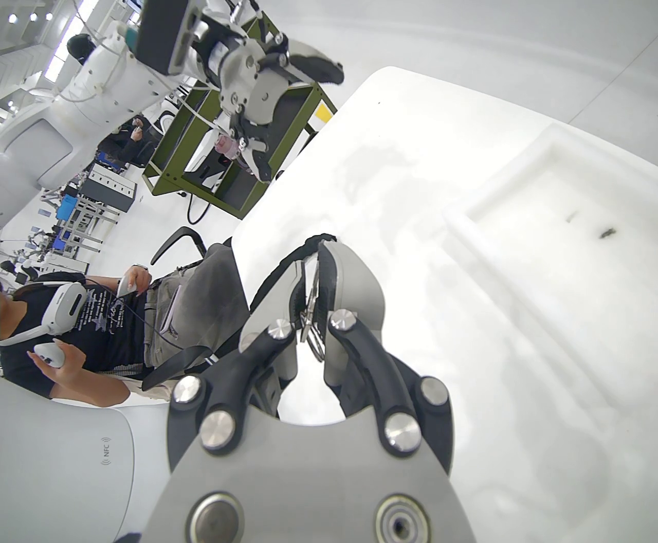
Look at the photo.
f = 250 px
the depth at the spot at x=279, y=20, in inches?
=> About 119.8 in from the camera.
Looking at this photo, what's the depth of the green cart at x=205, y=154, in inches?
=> Somewhere near 84.2 in.
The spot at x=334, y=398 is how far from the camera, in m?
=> Roughly 0.372 m from the viewpoint.
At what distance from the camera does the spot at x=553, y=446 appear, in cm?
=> I'd say 21.2 cm.
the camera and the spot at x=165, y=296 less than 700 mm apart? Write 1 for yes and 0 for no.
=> 0
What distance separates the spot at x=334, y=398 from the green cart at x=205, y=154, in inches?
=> Roughly 92.5 in.
